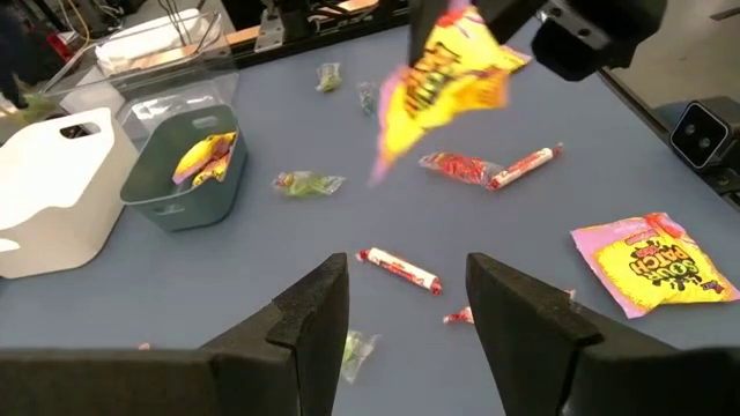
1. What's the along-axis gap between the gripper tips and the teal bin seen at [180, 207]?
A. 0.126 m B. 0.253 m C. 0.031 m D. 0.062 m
B. 0.253 m
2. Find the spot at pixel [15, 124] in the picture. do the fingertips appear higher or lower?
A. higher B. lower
B. lower
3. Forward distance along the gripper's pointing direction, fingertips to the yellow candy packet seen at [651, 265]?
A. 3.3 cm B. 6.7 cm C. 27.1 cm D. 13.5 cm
D. 13.5 cm
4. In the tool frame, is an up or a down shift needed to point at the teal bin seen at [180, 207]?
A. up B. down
B. down
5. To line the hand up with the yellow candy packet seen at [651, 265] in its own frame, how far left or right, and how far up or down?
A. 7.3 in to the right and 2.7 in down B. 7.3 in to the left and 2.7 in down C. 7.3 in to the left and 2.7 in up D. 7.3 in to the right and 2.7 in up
A. 7.3 in to the right and 2.7 in down
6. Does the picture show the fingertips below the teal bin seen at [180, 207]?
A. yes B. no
A. yes
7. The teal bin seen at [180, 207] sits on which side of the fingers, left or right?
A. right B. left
B. left
